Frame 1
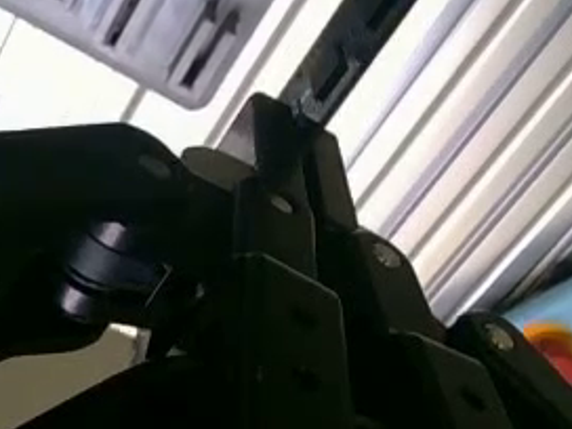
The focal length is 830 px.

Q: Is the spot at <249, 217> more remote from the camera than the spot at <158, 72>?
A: no
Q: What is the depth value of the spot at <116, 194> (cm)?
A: 10.2 centimetres
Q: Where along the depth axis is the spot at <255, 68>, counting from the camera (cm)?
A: 36.6 centimetres
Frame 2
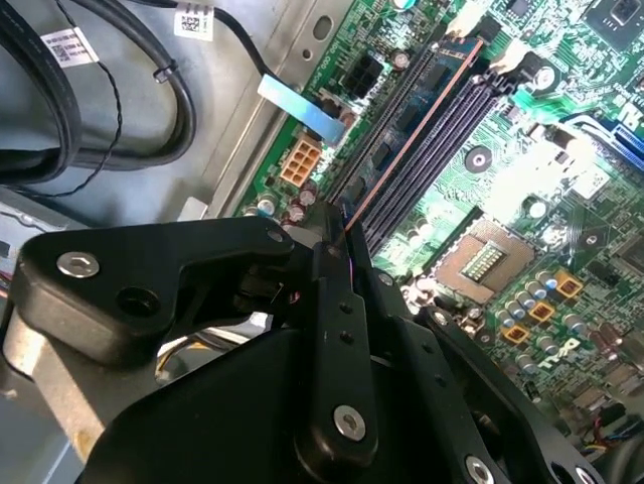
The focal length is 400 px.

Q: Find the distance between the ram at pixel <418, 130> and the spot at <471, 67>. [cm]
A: 3.0 centimetres
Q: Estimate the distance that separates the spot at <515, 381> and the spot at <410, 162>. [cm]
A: 16.2 centimetres
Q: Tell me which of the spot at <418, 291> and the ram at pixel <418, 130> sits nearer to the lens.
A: the ram at pixel <418, 130>
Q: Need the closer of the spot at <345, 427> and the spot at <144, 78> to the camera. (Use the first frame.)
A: the spot at <345, 427>
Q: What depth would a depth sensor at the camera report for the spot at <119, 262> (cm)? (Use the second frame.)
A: 7.4 centimetres
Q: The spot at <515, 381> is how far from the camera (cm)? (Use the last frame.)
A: 24.3 centimetres
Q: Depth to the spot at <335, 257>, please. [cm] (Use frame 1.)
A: 12.1 centimetres
